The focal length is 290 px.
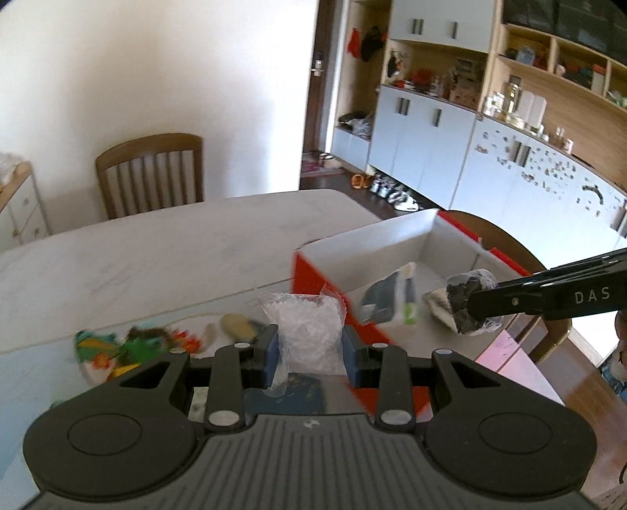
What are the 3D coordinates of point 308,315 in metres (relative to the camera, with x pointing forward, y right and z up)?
(0.155, -0.002, -0.029)

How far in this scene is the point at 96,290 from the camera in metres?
0.37

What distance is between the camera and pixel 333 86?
2681mm

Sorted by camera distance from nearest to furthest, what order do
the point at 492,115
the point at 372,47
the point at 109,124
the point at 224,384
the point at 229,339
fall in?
1. the point at 224,384
2. the point at 229,339
3. the point at 109,124
4. the point at 492,115
5. the point at 372,47

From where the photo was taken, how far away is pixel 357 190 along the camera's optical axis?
2.64 m

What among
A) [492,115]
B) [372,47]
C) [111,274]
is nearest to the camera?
[111,274]

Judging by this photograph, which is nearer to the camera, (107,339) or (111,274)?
(107,339)

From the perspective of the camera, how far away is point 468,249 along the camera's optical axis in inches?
16.72

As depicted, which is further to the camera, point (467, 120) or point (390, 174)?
point (390, 174)

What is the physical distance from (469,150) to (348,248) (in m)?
1.88

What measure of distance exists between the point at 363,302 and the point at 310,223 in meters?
0.25

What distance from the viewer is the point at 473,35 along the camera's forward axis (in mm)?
1328

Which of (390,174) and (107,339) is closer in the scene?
(107,339)

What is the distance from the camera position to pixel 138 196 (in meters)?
1.05

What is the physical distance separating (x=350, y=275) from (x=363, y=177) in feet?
7.97

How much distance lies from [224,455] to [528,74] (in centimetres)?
243.6

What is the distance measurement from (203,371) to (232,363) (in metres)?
0.01

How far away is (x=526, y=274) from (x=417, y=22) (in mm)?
2373

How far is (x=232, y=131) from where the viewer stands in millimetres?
1182

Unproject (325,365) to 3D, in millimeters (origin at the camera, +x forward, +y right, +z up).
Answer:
(143, 7, -52)

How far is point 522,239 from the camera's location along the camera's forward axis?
156.5cm

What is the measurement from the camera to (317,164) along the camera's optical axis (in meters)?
2.95

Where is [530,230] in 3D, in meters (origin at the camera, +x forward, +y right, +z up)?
(1.501, 1.404, 0.199)
